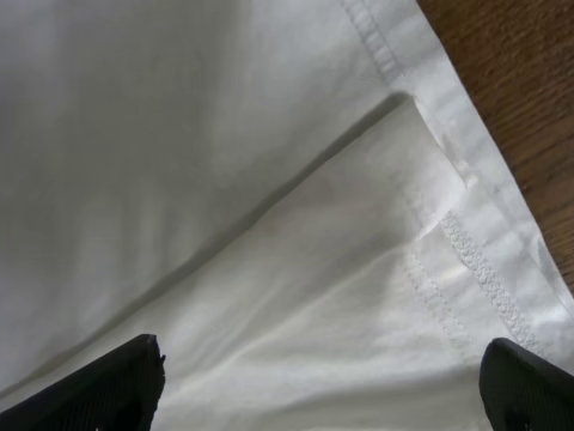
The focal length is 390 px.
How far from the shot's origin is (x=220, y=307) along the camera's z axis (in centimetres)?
18.7

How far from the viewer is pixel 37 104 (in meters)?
0.211

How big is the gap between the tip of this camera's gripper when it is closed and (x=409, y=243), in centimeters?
6.4

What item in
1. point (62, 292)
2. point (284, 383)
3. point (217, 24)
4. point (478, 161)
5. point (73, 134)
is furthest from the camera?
point (62, 292)

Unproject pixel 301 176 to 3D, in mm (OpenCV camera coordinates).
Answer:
(6, -15, 155)

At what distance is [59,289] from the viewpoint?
236 mm

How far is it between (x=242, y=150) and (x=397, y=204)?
68 mm

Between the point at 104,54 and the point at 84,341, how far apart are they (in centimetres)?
16.1

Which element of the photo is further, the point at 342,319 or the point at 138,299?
the point at 138,299

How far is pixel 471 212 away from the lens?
0.424 ft

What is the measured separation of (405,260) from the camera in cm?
14.3

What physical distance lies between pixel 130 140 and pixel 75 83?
41 mm

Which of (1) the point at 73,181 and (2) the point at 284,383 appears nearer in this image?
(2) the point at 284,383

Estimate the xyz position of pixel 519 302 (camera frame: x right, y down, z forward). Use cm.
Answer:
(8.1, 3.0, 12.7)

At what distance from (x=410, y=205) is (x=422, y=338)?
53 millimetres

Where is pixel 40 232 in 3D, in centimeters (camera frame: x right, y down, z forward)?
(-14.0, 1.0, 23.3)

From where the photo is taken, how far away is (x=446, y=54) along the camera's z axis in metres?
0.123

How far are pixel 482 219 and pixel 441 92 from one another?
1.79 inches

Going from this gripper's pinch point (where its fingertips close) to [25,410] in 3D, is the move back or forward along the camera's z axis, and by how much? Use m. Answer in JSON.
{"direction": "back", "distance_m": 0.032}

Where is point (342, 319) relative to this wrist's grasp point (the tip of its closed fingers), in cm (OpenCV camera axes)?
(1.5, 0.9, 6.6)

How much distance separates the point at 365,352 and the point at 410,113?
0.319 ft

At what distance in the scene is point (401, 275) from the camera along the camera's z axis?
0.476ft

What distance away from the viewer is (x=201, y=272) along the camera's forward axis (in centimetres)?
18.8

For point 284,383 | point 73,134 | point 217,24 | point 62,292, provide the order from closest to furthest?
1. point 217,24
2. point 284,383
3. point 73,134
4. point 62,292

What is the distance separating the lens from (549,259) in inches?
4.75

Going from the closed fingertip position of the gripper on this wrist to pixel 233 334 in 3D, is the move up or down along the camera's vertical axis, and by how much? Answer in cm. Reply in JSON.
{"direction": "down", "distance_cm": 2.2}

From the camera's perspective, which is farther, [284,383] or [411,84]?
[284,383]
